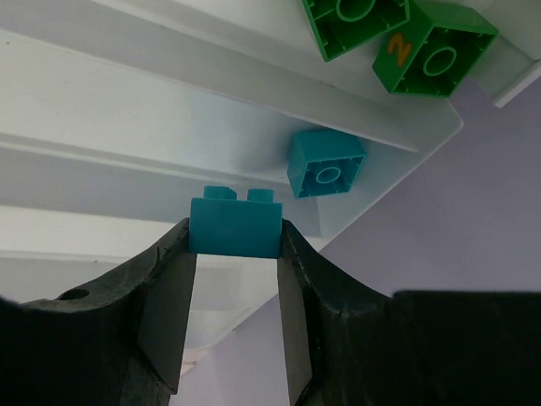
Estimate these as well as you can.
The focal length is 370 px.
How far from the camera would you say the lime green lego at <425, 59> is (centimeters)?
14.2 cm
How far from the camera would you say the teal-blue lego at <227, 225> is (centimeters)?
12.4 cm
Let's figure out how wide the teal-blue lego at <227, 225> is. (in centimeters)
1.9 cm
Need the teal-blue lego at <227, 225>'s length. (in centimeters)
3.1 cm
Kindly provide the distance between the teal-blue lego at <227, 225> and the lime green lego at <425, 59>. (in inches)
3.9 in
